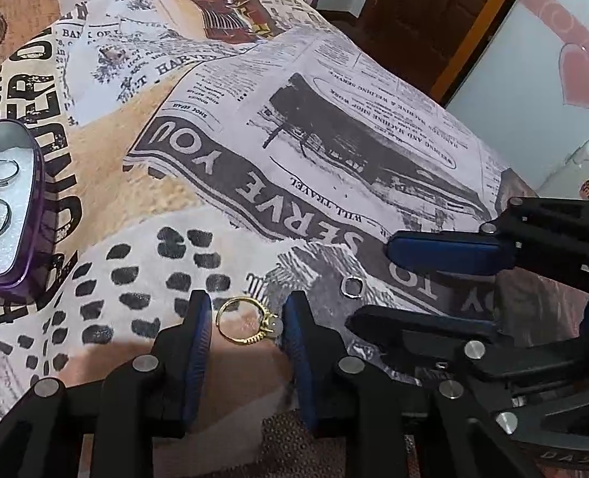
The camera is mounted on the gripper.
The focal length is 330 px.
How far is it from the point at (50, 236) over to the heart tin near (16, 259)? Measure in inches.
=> Best guess: 1.3 in.
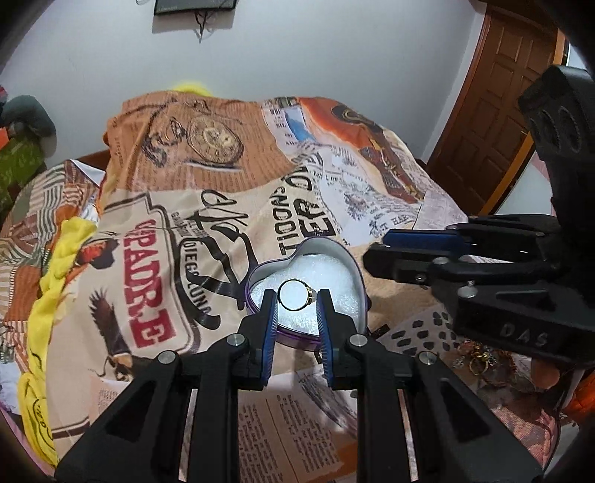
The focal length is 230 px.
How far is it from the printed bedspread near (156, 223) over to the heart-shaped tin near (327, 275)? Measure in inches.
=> Best guess: 10.7 in.
